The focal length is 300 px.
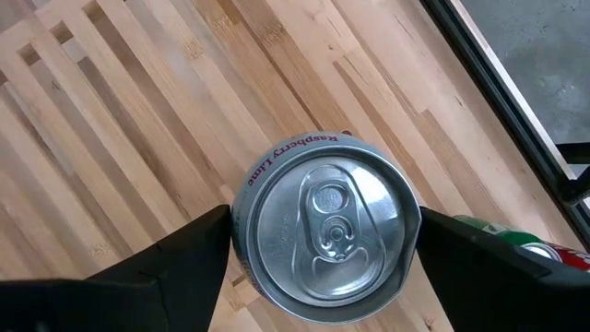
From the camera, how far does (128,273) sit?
5.9 cm

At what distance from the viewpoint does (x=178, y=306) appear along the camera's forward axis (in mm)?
66

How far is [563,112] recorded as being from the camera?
1.27m

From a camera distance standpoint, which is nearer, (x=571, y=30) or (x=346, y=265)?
(x=346, y=265)

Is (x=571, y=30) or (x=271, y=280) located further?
(x=571, y=30)

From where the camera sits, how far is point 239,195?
99 mm

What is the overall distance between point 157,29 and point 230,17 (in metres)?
0.20

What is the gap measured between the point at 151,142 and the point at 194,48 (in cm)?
7.3

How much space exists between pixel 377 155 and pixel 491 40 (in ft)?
4.90

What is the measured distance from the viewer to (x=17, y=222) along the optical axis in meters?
0.20

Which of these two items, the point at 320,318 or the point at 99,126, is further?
the point at 99,126

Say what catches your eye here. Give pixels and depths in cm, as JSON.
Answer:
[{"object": "can", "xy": [324, 230], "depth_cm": 9.4}, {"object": "shelf", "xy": [110, 138], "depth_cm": 20.8}]

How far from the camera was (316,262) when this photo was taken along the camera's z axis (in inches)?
3.72

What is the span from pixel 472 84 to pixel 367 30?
0.15 meters

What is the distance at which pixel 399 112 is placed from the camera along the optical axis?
1.263ft

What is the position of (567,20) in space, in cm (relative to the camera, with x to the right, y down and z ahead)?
(113.9, -61.9, 126.5)

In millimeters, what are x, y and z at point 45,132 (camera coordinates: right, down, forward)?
(-178, -23, 206)

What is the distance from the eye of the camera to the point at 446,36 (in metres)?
0.38
